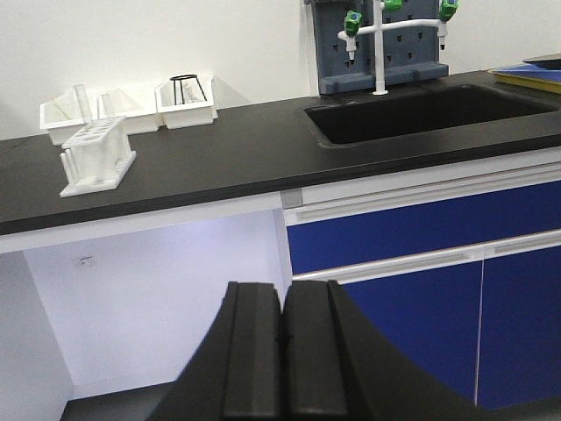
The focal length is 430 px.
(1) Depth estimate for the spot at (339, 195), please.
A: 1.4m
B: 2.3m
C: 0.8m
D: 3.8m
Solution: C
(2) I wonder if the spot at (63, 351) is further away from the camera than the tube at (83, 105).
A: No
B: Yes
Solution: B
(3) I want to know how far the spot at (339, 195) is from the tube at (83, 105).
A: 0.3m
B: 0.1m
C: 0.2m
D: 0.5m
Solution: D
